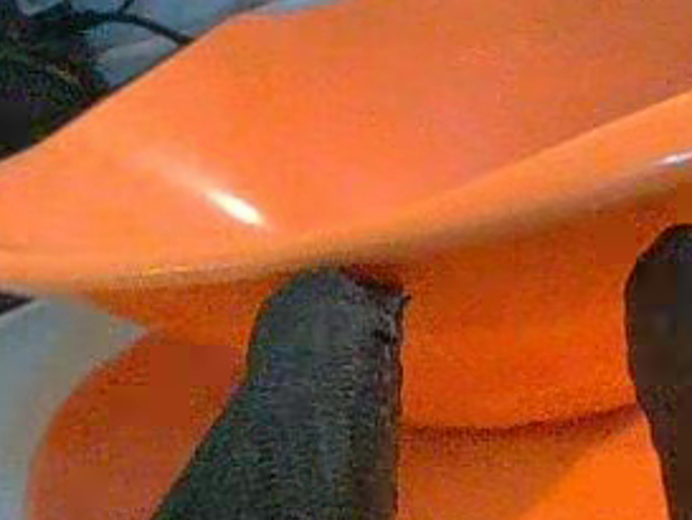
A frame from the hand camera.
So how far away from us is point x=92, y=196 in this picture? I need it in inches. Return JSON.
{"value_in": 8.3}
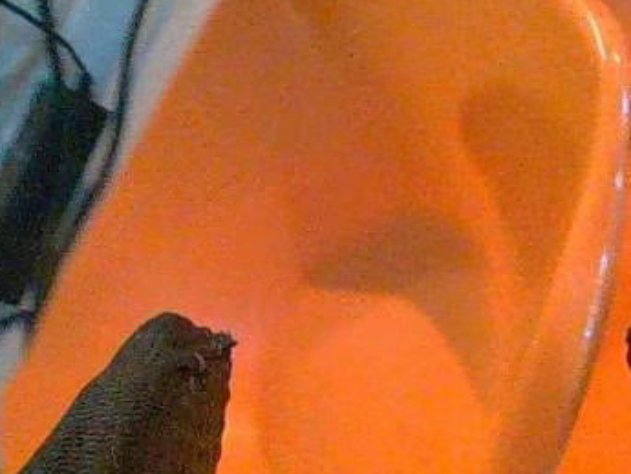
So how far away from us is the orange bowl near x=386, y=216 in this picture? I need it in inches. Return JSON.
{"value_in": 8.5}
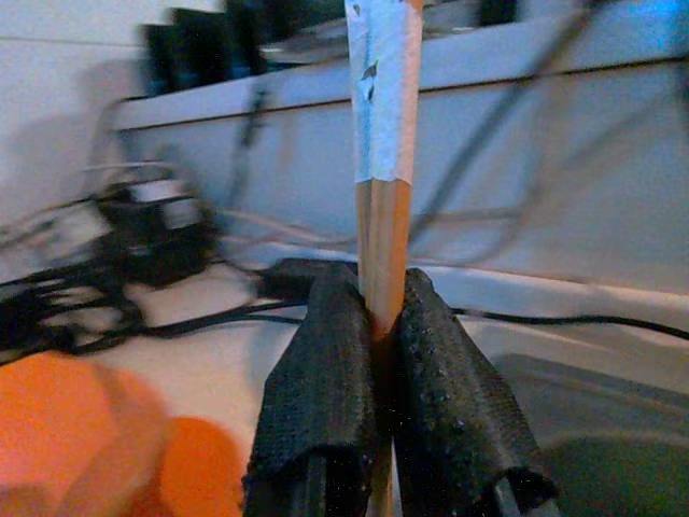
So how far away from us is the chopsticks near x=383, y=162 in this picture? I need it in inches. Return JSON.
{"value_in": 3.0}
